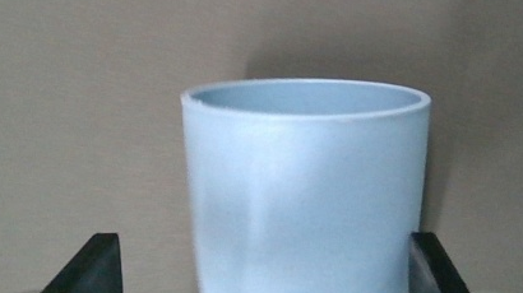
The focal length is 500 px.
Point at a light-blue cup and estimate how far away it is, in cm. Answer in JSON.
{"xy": [305, 167], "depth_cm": 13.4}
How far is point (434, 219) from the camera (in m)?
0.192
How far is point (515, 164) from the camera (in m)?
0.189
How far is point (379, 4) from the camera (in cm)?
19.2
